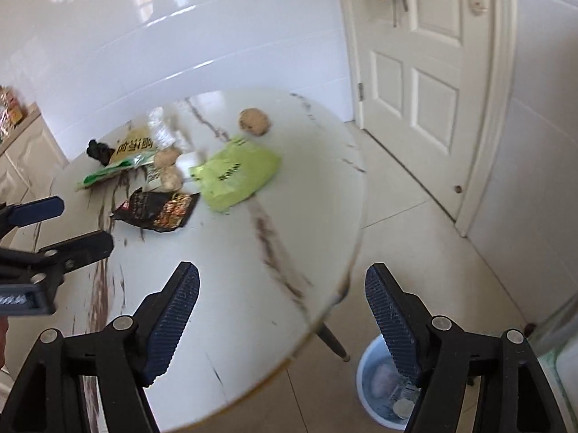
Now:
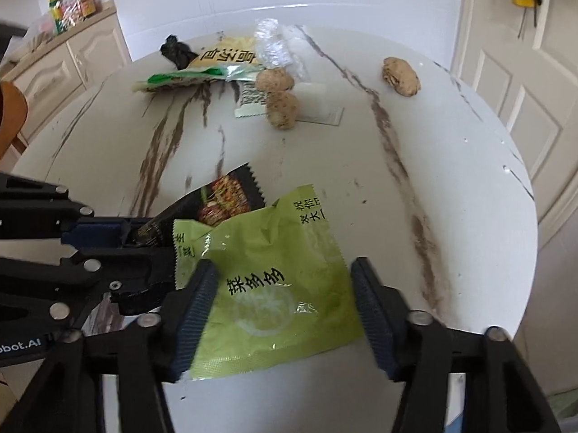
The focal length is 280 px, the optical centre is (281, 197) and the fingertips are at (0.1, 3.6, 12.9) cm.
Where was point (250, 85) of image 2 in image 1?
[151, 166]
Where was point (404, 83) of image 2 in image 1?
[254, 127]
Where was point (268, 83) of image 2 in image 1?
[162, 161]
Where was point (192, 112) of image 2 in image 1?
[120, 196]
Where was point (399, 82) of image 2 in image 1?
[251, 127]
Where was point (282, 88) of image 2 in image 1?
[170, 163]
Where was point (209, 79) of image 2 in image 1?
[125, 169]
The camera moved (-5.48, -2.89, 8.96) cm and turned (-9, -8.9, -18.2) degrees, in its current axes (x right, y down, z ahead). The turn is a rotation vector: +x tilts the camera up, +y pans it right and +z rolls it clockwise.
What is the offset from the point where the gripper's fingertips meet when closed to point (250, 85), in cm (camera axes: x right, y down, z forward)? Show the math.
Match in image 1: (151, 166)
Lens distortion: too large to triangulate
Depth by eye: about 24.1 cm
Right of the camera: about -2.9 cm
Down from the camera: about -10.2 cm
Offset = (right, down, depth) - fingertips = (-2.9, -10.2, 24.1) - (0.1, 3.6, 12.9) = (-3.0, -13.8, 11.2) cm
Would closing now pinch that exact spot? no
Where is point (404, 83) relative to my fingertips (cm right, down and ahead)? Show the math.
Match in image 1: (254, 127)
Lens distortion: too large to triangulate
Depth by eye: about 21.2 cm
Right of the camera: about 10.7 cm
Down from the camera: about -9.8 cm
Offset = (right, down, depth) - fingertips = (10.7, -9.8, 21.2) - (0.1, 3.6, 12.9) = (10.6, -13.4, 8.3) cm
Would closing now pinch that exact spot? no
